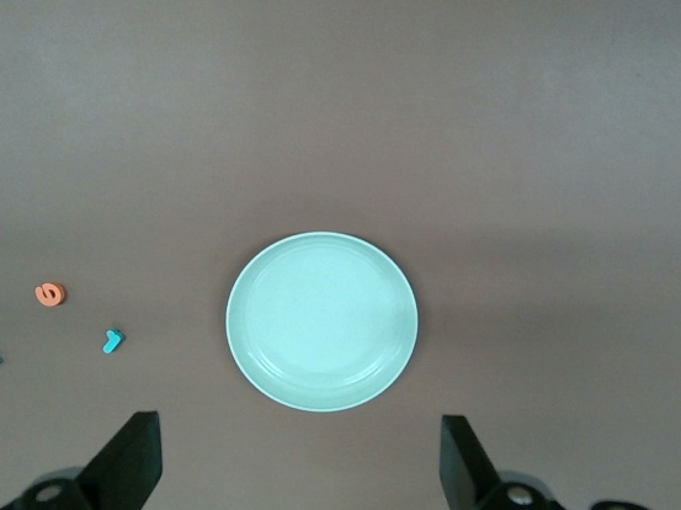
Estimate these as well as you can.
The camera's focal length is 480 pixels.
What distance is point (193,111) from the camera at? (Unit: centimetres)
Close to 46.7 cm.
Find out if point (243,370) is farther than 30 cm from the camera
yep
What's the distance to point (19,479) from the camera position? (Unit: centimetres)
Its depth is about 55.7 cm.
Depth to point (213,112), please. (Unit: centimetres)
It's 46.8 cm away.
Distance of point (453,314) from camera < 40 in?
yep
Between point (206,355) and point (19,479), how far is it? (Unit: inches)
It comes to 11.0 in.
